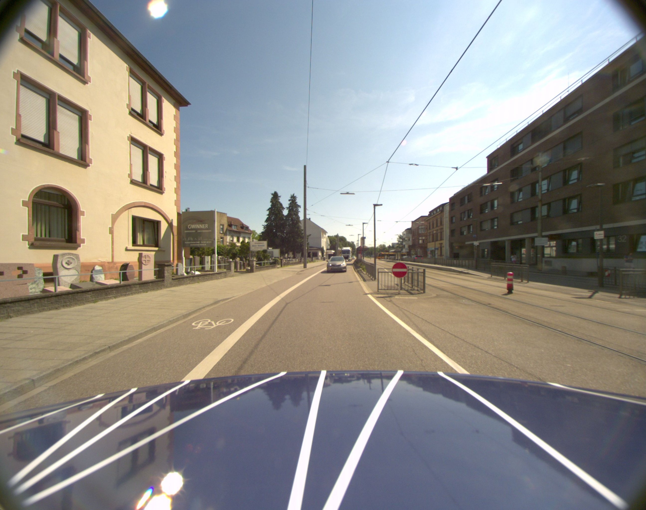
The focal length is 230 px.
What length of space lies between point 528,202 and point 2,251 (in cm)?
4091

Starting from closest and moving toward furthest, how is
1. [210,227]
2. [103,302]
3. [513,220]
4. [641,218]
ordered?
[103,302] < [210,227] < [641,218] < [513,220]

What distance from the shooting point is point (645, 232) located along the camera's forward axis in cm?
1648

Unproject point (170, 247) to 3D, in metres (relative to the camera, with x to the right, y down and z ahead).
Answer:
(-9.18, -0.58, 13.51)

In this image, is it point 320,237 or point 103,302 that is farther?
point 320,237

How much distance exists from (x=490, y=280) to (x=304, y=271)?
15441 mm

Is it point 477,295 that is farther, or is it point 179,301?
point 477,295

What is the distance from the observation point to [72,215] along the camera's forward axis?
8.65 meters

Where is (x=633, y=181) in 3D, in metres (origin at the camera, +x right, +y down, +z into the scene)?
(25.05, -6.15, 18.40)

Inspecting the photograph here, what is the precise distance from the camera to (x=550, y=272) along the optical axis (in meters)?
21.2

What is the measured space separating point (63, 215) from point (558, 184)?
1485 inches

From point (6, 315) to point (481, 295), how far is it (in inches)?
554

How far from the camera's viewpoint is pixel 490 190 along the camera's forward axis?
1416 inches

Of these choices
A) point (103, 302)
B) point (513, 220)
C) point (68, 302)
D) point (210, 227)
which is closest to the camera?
point (68, 302)

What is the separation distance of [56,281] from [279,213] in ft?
154

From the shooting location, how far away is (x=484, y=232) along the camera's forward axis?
37.3 metres

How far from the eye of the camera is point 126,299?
7.61 meters

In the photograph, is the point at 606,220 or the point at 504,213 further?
the point at 504,213

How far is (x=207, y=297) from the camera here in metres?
8.65

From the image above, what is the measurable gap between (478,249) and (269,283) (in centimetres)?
4551

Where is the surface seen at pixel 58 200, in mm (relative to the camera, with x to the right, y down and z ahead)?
(-9619, -2072, 8224)

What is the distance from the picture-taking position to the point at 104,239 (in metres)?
9.89

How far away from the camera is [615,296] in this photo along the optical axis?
28.6 feet
